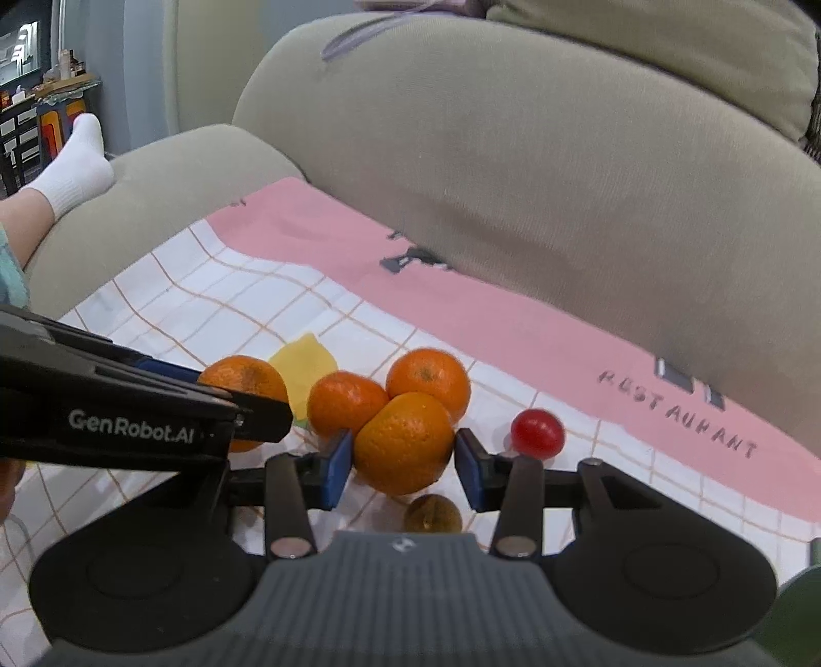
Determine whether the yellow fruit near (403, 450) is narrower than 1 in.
no

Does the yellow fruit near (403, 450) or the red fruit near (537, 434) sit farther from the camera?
the red fruit

